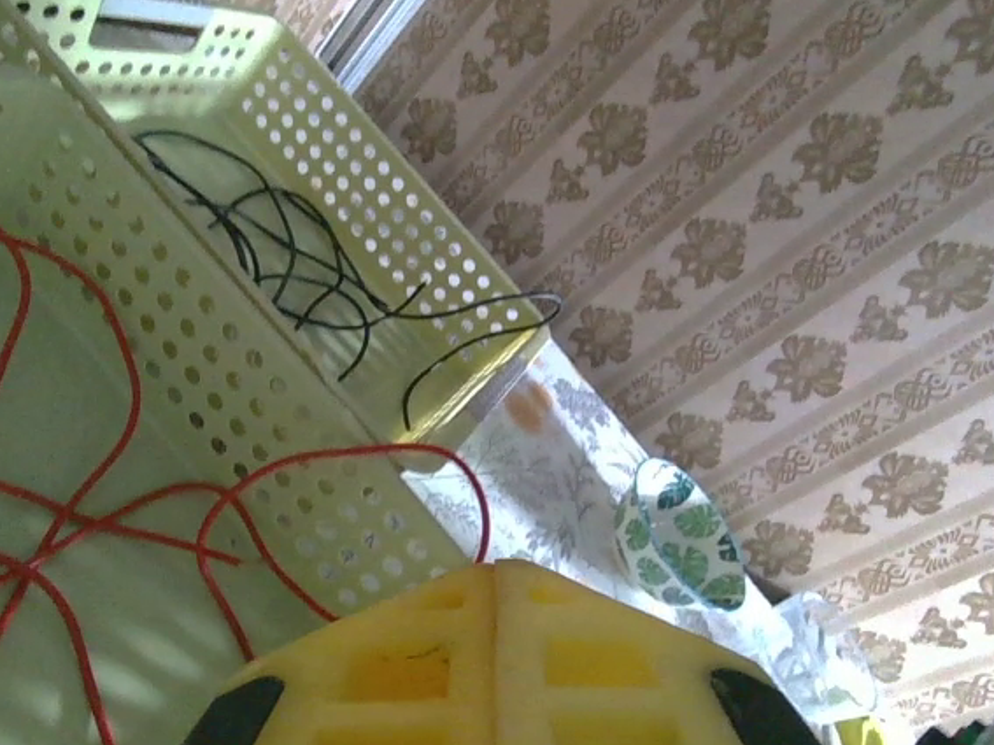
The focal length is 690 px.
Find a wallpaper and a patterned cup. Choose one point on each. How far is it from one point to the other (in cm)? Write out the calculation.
Wallpaper: pixel (751, 141), depth ~ 59.8 cm
Patterned cup: pixel (693, 539), depth ~ 54.1 cm
Offset across the image ~ 34.1 cm
Depth offset = 59.8 - 54.1 = 5.7 cm
Total distance = sqrt(offset across the image**2 + depth offset**2) = sqrt(34.1**2 + 5.7**2) = 34.6 cm
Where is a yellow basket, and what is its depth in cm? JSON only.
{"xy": [244, 88], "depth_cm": 48.2}
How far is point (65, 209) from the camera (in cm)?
29.3
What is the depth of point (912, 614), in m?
0.649
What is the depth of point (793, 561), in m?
0.683
